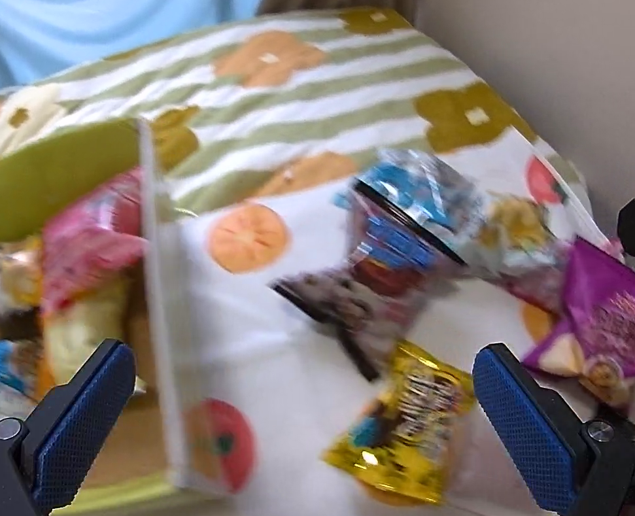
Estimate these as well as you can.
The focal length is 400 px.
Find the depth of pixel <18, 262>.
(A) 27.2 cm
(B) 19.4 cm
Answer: A
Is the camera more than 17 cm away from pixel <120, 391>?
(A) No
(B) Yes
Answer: A
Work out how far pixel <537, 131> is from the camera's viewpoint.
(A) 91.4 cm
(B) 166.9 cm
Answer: A
